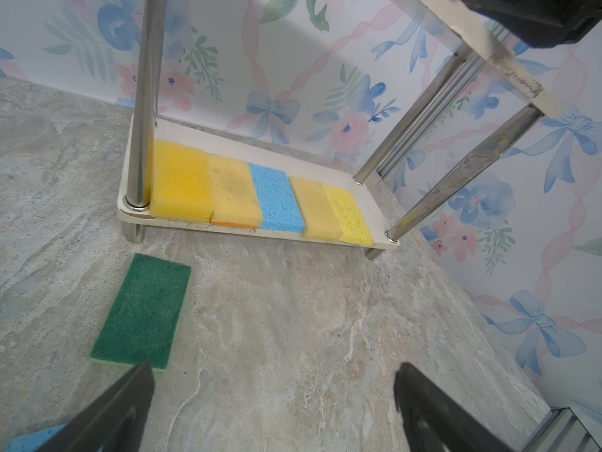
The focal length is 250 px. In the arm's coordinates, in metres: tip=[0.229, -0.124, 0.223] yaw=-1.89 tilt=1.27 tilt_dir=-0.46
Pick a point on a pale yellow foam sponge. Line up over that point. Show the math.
Pale yellow foam sponge: pixel (182, 201)
Where the gripper would land: (173, 449)
Error right in the image ≈ -0.058 m (as if seen from straight overhead; perspective puts the point's pixel right of the landing spot)
Error up in the image ≈ 0.203 m
Image right, in the arm's axes = (cos(yaw), sin(yaw)) = (cos(-1.89), sin(-1.89)) = (-0.314, -0.949)
Image up, in the arm's axes = (-sin(yaw), cos(yaw)) = (0.949, -0.314)
Move = error right · image right + error up · image up = -0.058 · (-0.314, -0.949) + 0.203 · (0.949, -0.314) = (0.211, -0.009) m
Target = tip + move = (0.229, -0.124) + (0.211, -0.009) = (0.440, -0.133) m
Length of the move = √(0.211² + (-0.009)²) = 0.211 m
Lined up to begin with (within 0.02 m)? 0.211 ≥ 0.02, so no
